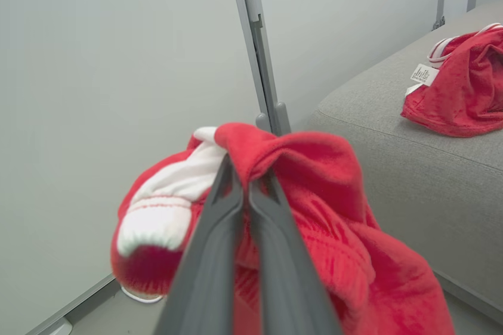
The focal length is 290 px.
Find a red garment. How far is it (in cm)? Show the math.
Location: (480, 88)
Edge pixels: (449, 135), (501, 25)
Apparent size = √((501 − 449)² + (135 − 25)²) = 122 px
Physical size ≈ 15.3 cm
Distance = focal length × physical size ÷ apparent size = 290 × 15.3 ÷ 122 = 36.4 cm
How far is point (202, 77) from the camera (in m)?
0.693
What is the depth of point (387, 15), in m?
1.100
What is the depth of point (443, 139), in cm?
41.5
